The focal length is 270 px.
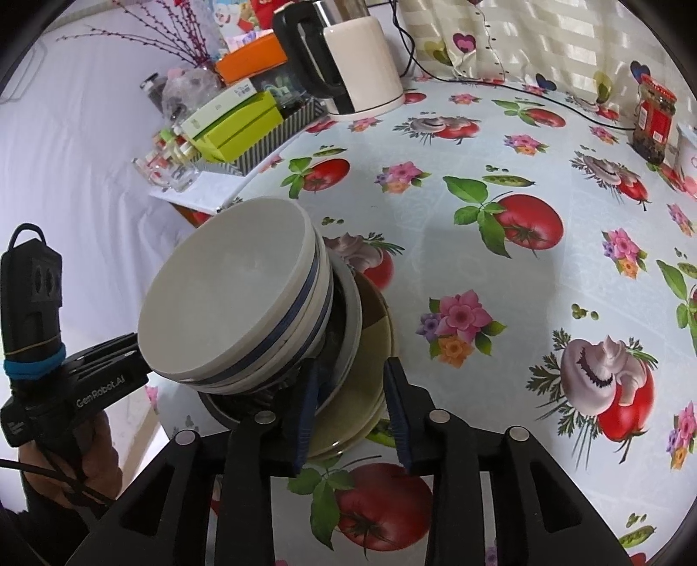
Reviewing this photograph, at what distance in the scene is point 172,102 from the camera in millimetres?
522

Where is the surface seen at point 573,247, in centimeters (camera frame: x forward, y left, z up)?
(16.1, -18.8, 4.0)

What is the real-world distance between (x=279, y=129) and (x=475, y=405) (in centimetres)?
50.3

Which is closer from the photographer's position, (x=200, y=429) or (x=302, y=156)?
(x=200, y=429)

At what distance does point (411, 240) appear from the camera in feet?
0.727

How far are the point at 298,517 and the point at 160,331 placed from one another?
0.156m

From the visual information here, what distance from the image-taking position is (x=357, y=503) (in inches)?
5.40

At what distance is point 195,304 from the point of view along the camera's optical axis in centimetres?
13.2

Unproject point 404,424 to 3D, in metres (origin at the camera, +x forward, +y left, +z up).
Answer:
(0.076, -0.018, -0.040)

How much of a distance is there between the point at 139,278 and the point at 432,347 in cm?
115.6

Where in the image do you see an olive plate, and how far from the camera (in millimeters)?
[370, 391], 143 millimeters

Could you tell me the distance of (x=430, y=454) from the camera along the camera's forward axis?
0.064 m

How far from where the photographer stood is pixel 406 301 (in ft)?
0.645

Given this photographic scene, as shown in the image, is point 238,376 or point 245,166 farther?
point 245,166

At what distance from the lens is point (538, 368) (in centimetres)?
13.8

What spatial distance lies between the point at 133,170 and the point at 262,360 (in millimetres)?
1084

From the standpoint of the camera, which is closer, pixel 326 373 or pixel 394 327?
pixel 326 373

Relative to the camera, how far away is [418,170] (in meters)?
0.263
